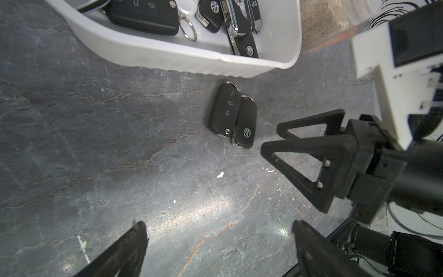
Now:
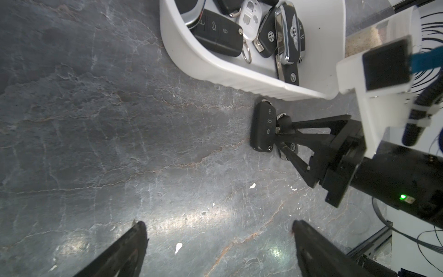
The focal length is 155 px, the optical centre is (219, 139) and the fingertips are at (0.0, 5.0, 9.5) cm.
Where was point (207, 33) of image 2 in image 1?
[128, 10]
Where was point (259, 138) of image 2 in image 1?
[220, 123]
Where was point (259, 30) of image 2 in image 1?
[199, 1]
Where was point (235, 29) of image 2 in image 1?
[165, 2]
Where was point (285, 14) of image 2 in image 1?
out of view
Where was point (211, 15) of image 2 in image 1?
out of view
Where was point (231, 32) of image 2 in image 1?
[160, 6]
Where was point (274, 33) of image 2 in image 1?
[218, 3]
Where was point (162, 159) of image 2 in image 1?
[99, 162]
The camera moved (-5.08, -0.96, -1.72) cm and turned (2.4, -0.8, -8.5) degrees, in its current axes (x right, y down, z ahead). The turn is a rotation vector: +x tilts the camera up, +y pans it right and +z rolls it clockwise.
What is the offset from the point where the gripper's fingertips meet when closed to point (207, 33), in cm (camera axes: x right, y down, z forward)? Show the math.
In image 1: (128, 10)
Lens distortion: small
Without the rotation = (128, 10) rotated by (-2.4, 0.8, 8.5) degrees = (153, 10)
Parallax in x = 153 - 207 = -54 px
Pixels from centre = 153 - 219 = -66 px
Depth = (focal length * move right - pixels from centre * move ahead) / parallax = (155 * (-5.08) - (-66) * (-1.72)) / (-54) = (-787.4 - 113.52) / (-54) = -900.92 / (-54) = 16.7 cm
Right of the camera: about -1.3 cm
Down from the camera: about -10.8 cm
Offset = (right, down, depth) - fingertips = (-1.3, -10.8, 16.7) - (0.0, 5.0, 9.5) = (-1.3, -15.8, 7.2) cm
Between the fingers? no
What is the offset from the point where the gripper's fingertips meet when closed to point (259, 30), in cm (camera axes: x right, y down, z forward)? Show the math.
In image 1: (199, 1)
Lens distortion: small
Without the rotation = (199, 1) rotated by (-2.4, 0.8, 8.5) degrees = (221, 11)
Parallax in x = 221 - 259 = -38 px
Pixels from centre = 221 - 219 = 2 px
Depth = (focal length * move right - pixels from centre * move ahead) / parallax = (155 * (-5.08) - 2 * (-1.72)) / (-38) = (-787.4 - (-3.44)) / (-38) = -783.96 / (-38) = 20.6 cm
Right of the camera: about 5.3 cm
Down from the camera: about -13.6 cm
Offset = (right, down, depth) - fingertips = (5.3, -13.6, 20.6) - (0.0, 5.0, 9.5) = (5.3, -18.6, 11.1) cm
Between the fingers? no
